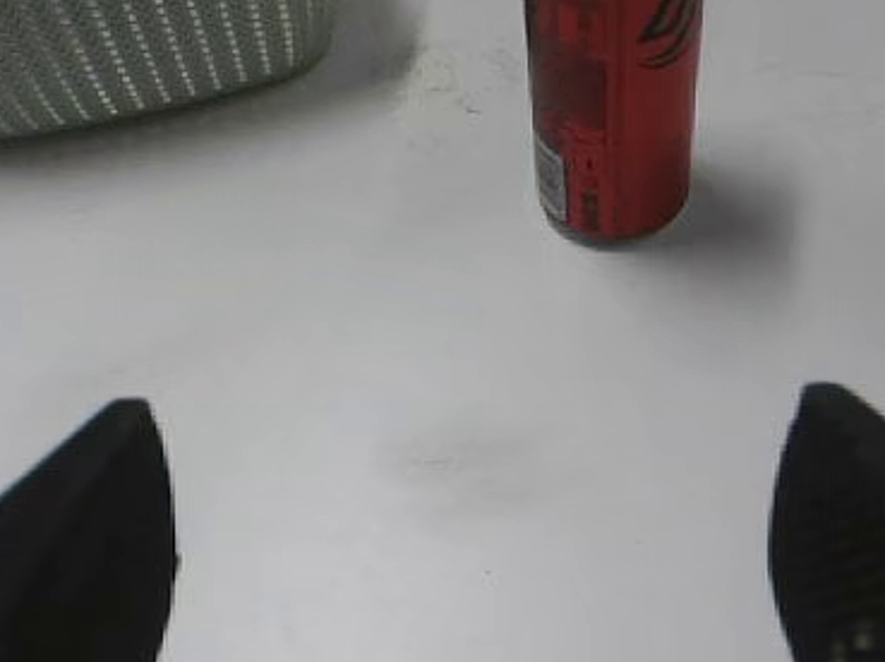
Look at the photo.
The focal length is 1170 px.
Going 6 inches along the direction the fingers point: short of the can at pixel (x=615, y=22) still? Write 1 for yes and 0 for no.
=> 1
